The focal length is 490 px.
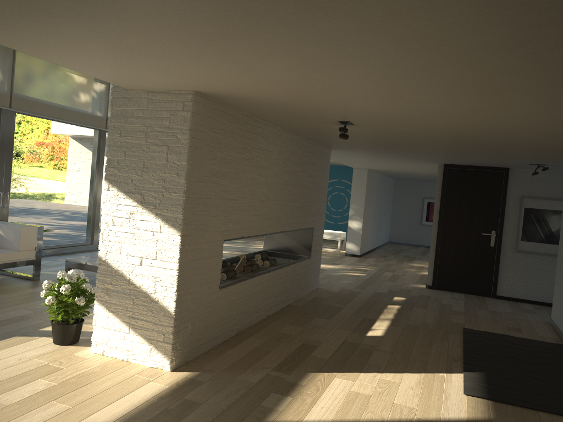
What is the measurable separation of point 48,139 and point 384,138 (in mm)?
5093

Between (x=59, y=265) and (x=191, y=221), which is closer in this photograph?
(x=191, y=221)

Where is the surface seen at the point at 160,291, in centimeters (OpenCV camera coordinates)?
(-84, 61, 341)

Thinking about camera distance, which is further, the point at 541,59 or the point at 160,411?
the point at 160,411

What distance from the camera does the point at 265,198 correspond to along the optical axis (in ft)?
15.4

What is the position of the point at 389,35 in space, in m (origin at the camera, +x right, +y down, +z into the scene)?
(0.41, -0.64, 1.86)

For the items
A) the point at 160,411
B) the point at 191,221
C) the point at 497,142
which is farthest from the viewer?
the point at 497,142

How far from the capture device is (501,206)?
721 cm

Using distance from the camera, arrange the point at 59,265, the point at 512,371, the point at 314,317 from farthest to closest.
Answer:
the point at 59,265 > the point at 314,317 > the point at 512,371

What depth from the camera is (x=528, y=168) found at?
7.09m

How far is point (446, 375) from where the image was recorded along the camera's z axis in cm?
381

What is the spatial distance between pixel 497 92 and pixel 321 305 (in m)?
3.75

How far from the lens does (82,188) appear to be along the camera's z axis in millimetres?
8048

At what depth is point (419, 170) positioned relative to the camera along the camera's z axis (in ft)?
31.1

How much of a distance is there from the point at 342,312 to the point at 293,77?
3.53 m

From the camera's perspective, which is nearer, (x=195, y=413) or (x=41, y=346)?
(x=195, y=413)

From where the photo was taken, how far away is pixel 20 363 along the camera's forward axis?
3.31m

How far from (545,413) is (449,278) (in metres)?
4.34

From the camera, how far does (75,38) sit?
2285 mm

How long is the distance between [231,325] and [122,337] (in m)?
1.03

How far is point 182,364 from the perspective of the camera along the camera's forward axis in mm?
3541

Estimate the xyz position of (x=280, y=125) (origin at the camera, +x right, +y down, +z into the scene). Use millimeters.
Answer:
(-8, -770, 4703)

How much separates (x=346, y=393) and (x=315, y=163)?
3.41m
